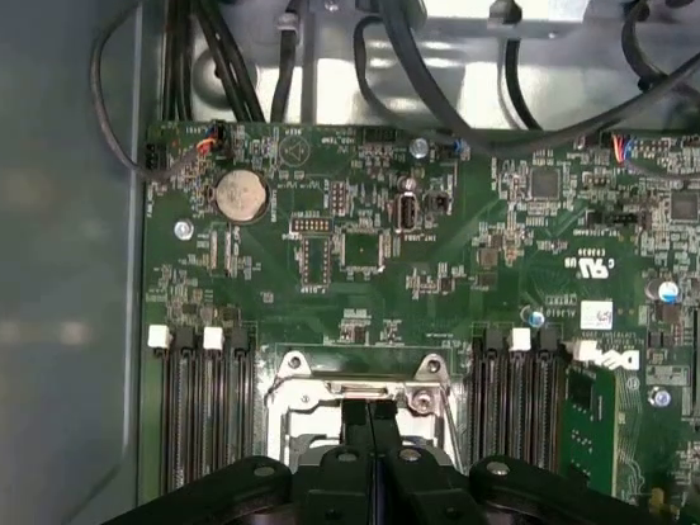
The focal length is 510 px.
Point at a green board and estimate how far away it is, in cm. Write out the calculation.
Location: (365, 258)
Edges: (144, 293), (694, 327)
Apparent size = sqrt((694 - 144)**2 + (327 - 293)**2) = 551 px
Physical size ~ 22.4 cm
Depth = focal length * physical size / apparent size = 510 * 22.4 / 551 = 20.7 cm
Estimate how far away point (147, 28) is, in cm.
20.3
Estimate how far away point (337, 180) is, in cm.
20.4
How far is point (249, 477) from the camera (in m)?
0.10
